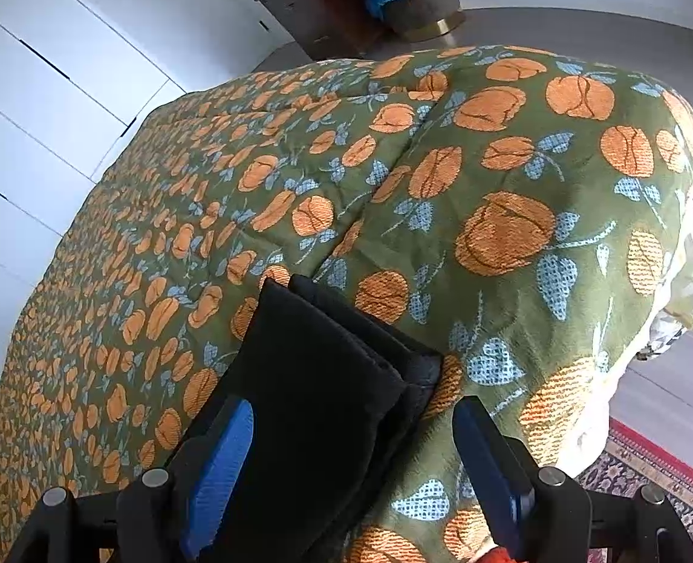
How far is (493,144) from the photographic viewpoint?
0.197 m

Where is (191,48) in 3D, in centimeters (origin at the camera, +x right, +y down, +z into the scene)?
(-113.9, -174.7, 219.9)

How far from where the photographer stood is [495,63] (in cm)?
24.3

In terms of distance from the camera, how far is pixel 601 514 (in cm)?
5.6

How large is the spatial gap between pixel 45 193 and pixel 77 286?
163.9 centimetres

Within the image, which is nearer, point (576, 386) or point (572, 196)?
point (576, 386)

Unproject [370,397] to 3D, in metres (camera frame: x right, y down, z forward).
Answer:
(0.010, 0.046, 0.145)

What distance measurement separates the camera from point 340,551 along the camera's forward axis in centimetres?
13.6

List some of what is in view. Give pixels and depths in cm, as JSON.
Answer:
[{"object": "pants", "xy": [321, 375], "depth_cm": 16.8}, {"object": "bedspread", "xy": [496, 163], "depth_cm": 18.7}]

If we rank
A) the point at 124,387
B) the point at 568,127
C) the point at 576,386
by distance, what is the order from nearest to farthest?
the point at 576,386
the point at 568,127
the point at 124,387

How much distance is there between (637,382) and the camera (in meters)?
0.470

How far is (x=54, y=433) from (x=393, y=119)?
2.337 ft

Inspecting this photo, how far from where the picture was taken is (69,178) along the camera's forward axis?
175.8 cm

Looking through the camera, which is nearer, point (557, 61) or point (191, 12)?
point (557, 61)

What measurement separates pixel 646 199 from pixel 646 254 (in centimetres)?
2.8

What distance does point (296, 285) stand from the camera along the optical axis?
0.762ft

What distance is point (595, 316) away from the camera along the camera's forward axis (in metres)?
0.122

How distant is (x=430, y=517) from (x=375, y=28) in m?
1.891
